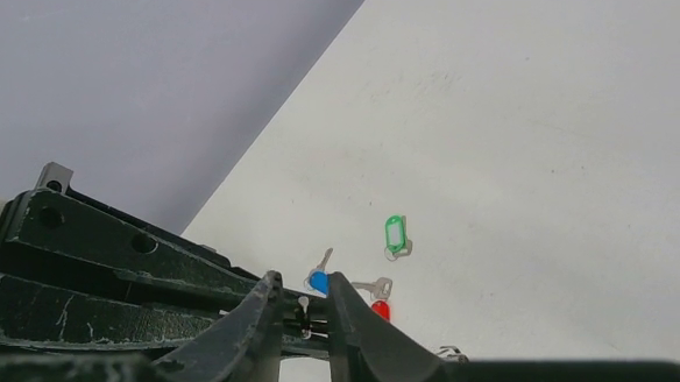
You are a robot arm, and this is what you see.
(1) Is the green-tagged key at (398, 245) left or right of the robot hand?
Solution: right
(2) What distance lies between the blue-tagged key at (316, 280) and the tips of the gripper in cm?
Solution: about 41.8 centimetres
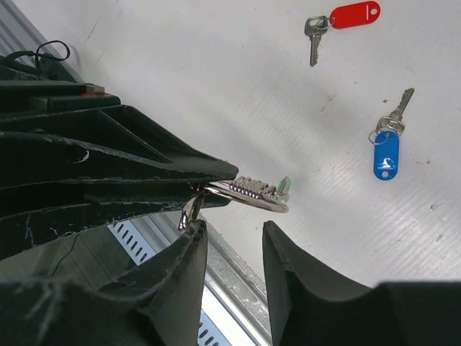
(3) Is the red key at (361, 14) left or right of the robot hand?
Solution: right
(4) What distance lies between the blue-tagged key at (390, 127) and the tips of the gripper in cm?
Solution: about 23.4 centimetres
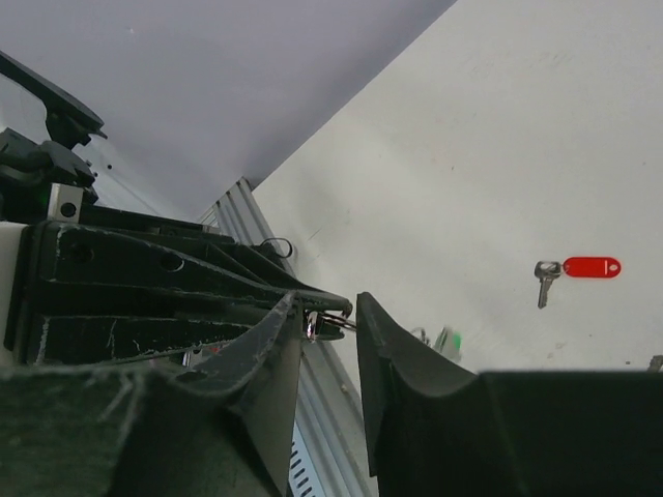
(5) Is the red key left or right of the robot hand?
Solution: right
